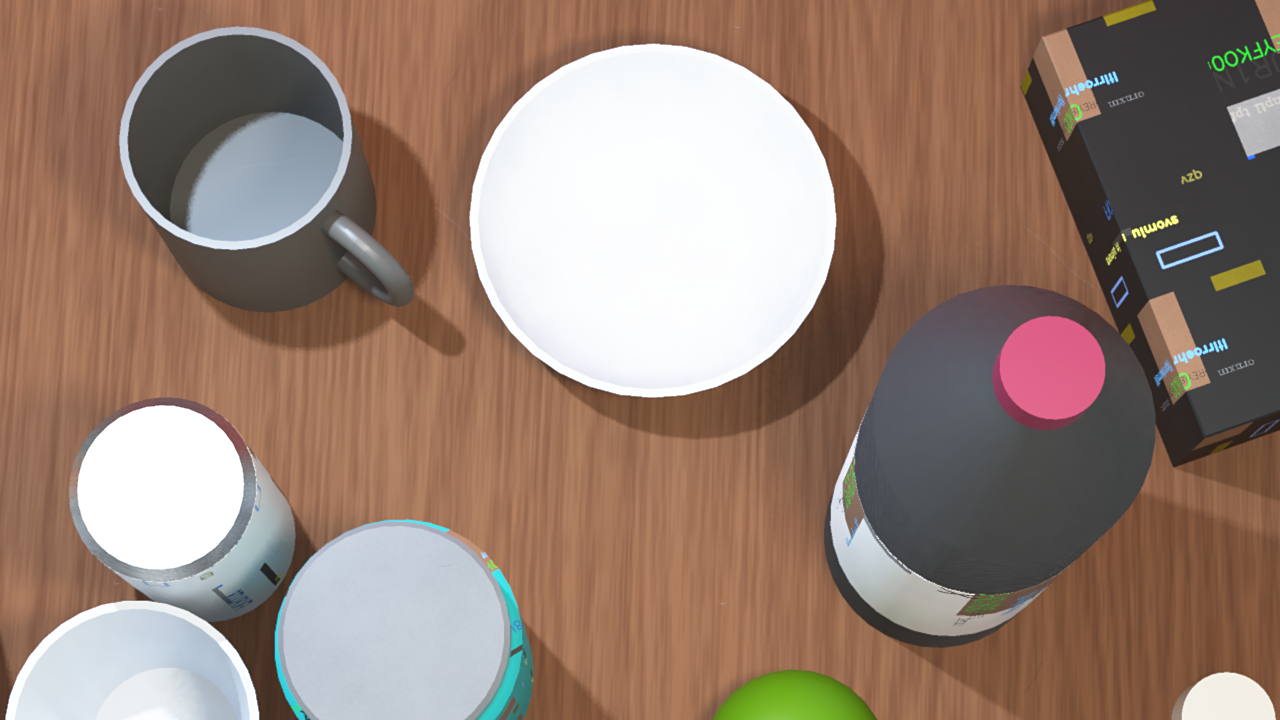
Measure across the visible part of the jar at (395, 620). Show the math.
Physical size ≈ 8.5 cm
Edges: (277, 620), (521, 620)
Size in the image = 521 − 277 = 244 px
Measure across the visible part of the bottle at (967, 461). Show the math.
Physical size ≈ 8.6 cm
Edges: (863, 418), (1113, 523)
Size in the image = √((1113 − 863)² + (523 − 418)²) = 271 px
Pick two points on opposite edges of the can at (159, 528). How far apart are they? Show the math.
Physical size ≈ 6.4 cm
Edges: (108, 567), (255, 457)
Size in the image = √((255 − 108)² + (567 − 457)²) = 184 px
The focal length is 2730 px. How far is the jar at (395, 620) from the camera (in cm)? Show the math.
Distance = focal length × physical size / size in the image = 2730 × 8.5 / 244 = 95.1 cm
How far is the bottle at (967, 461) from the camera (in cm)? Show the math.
Distance = focal length × physical size / size in the image = 2730 × 8.6 / 271 = 86.6 cm
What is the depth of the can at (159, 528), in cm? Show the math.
Distance = focal length × physical size / size in the image = 2730 × 6.4 / 184 = 95.0 cm
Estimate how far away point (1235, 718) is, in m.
1.04
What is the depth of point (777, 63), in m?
1.12
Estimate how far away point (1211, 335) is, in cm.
103.1
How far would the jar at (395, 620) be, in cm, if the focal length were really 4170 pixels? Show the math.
Distance = focal length × physical size / size in the image = 4170 × 8.5 / 244 = 145.3 cm
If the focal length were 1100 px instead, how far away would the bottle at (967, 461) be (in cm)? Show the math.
Distance = focal length × physical size / size in the image = 1100 × 8.6 / 271 = 34.9 cm
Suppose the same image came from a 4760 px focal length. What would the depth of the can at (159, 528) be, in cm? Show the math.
Distance = focal length × physical size / size in the image = 4760 × 6.4 / 184 = 165.6 cm
